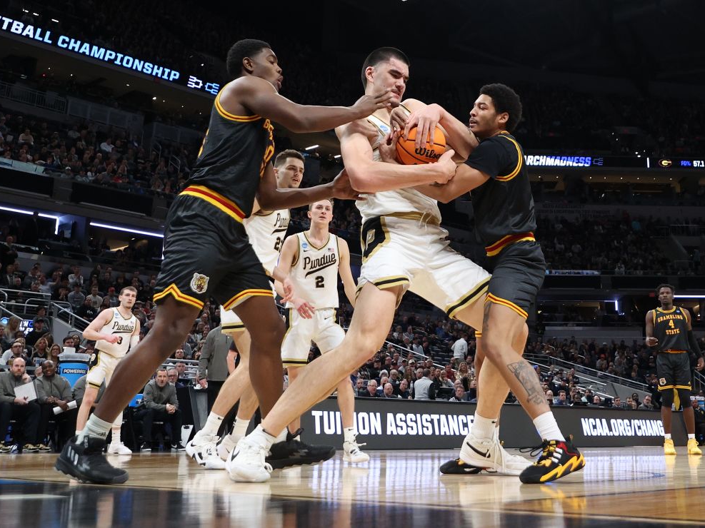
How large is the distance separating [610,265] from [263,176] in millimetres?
36416

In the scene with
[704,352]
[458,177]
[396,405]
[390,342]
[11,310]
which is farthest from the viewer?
[704,352]

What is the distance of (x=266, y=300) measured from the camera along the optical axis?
392 cm

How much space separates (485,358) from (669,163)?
130 feet

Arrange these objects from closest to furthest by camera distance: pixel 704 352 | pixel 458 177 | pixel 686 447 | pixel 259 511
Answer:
1. pixel 259 511
2. pixel 458 177
3. pixel 686 447
4. pixel 704 352

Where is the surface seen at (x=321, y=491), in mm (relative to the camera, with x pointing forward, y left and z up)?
(3059, 132, -981)

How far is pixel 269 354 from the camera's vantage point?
4.01 meters

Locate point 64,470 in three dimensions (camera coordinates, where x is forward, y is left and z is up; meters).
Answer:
(3.43, 1.38, -0.99)

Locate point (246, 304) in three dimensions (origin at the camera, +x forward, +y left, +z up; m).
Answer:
(3.89, 0.58, -0.22)

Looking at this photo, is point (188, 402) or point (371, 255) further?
point (188, 402)

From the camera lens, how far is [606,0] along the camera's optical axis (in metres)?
38.6

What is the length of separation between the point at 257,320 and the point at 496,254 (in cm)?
148

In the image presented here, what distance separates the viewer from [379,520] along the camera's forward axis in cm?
208

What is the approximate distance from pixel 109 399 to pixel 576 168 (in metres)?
39.5

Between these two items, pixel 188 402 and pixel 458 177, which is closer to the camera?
pixel 458 177

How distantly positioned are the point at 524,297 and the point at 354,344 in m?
1.03

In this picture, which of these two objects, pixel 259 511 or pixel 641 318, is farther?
pixel 641 318

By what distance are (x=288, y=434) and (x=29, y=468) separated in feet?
5.71

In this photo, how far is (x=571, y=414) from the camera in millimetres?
12045

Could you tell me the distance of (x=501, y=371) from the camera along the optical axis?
389 cm

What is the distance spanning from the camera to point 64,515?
2.21 metres

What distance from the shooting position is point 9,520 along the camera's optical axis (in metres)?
2.06

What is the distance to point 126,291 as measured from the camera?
9052 millimetres
